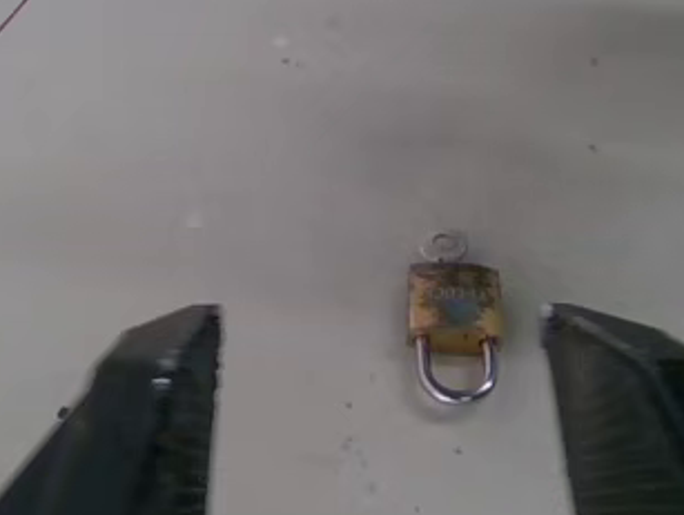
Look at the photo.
Which is farther from the spot the photo was taken from, the padlock at (x=453, y=313) or the spot at pixel (x=159, y=435)?
the padlock at (x=453, y=313)
Which is farther from the spot the photo was taken from, the spot at pixel (x=464, y=335) or the spot at pixel (x=157, y=355)?
the spot at pixel (x=464, y=335)
Which is farther from the spot the photo was taken from, the spot at pixel (x=321, y=74) or the spot at pixel (x=159, y=235)?
the spot at pixel (x=321, y=74)
